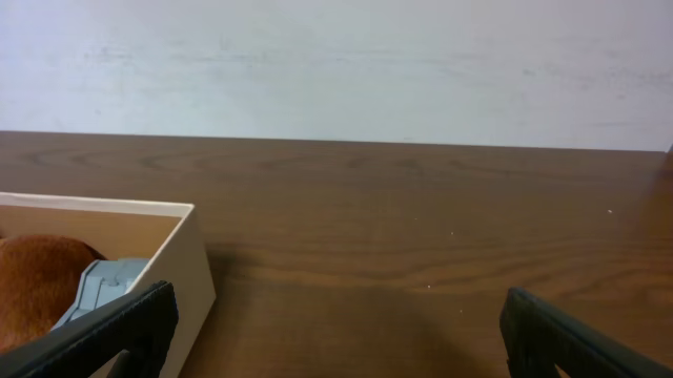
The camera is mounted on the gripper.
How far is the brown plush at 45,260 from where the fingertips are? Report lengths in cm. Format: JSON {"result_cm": 24.5}
